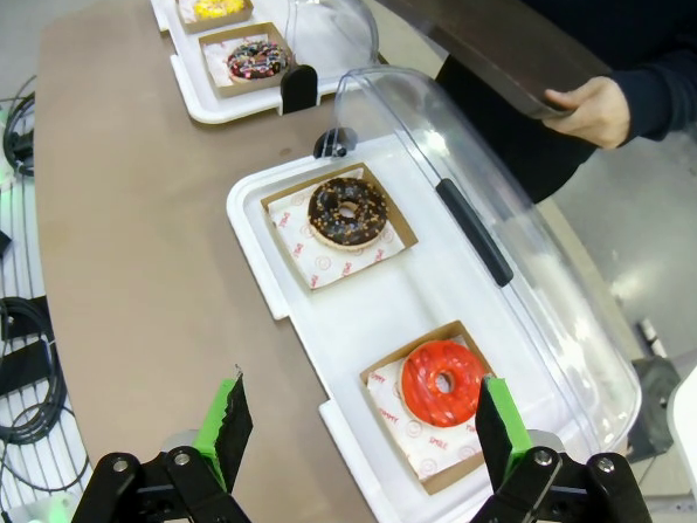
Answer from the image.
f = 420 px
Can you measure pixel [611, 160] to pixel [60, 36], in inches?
About 96.7 in apart.
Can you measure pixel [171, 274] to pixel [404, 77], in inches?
About 13.1 in apart.
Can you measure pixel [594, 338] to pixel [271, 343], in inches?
About 12.5 in apart.
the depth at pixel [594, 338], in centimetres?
Close to 30.1 cm.
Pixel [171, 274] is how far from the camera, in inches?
Somewhere near 18.1 in.
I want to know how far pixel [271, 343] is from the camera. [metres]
Roughly 0.444 m from the viewpoint.
